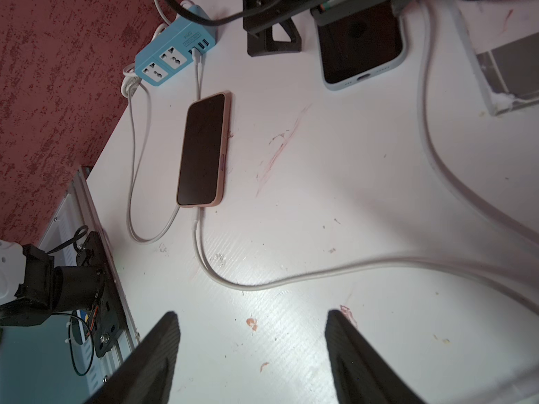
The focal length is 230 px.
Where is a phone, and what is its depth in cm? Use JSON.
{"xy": [208, 118], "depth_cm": 32.6}
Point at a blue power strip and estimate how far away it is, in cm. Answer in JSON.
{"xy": [164, 58], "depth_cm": 39.3}
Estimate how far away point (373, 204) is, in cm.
20.0
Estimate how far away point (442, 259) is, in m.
0.167
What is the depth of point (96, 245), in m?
0.428
